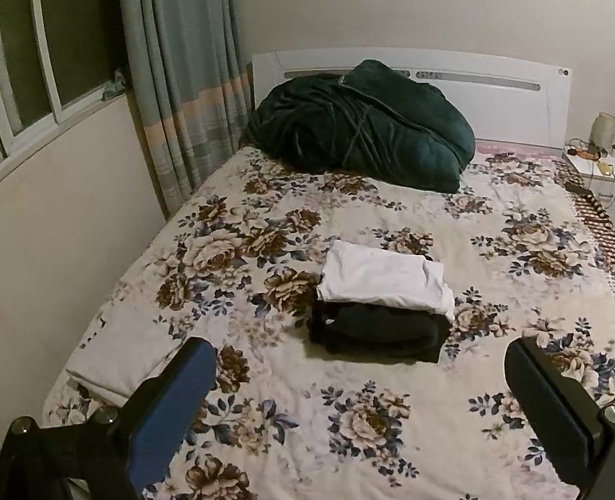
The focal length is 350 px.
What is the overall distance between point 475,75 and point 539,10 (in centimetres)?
52.2

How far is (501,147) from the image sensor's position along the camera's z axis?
1562mm

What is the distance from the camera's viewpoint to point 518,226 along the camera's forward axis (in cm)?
104.5

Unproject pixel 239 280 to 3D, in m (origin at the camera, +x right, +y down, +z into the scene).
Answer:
(-0.189, 0.086, 0.975)

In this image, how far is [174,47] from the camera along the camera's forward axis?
4.213 ft

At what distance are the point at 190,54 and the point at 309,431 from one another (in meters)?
1.533

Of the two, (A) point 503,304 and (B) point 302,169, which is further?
(B) point 302,169

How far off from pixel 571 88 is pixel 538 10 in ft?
1.520

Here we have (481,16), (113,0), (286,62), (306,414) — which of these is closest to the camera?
(306,414)

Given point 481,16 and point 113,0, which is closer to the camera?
point 113,0

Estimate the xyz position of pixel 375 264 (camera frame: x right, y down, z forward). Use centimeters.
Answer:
(15.4, 3.2, 79.1)

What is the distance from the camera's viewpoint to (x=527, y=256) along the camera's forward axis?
923 millimetres

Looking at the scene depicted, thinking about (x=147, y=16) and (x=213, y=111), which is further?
(x=213, y=111)

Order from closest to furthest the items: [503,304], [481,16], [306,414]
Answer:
[306,414], [503,304], [481,16]

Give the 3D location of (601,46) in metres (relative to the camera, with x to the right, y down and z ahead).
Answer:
(1.495, -1.068, 1.133)

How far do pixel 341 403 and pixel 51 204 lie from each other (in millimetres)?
1089

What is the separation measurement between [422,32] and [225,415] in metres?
1.771

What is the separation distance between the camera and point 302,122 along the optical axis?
1390 mm

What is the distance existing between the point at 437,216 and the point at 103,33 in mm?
1476

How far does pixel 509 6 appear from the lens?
1.216m

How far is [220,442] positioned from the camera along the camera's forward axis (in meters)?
0.617

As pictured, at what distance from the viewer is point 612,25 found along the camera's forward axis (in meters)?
1.032

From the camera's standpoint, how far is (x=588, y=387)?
56.1cm
